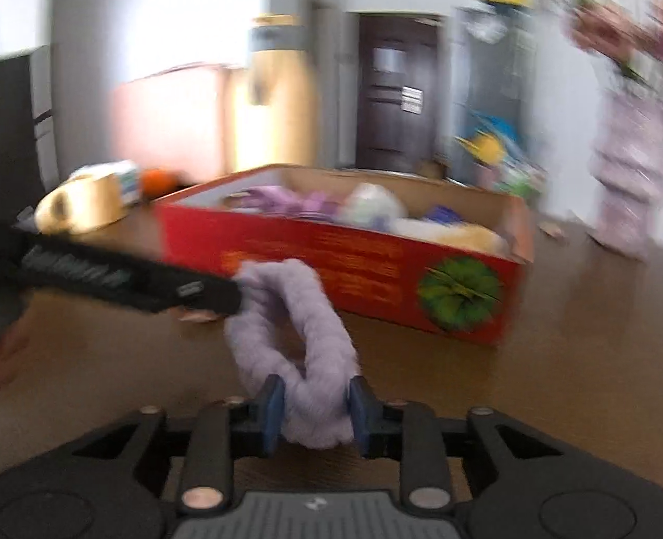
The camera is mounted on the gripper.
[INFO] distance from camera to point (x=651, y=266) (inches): 16.7
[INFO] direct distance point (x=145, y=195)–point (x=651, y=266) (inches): 33.1
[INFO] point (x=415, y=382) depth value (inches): 8.9
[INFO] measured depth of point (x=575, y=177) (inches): 53.2
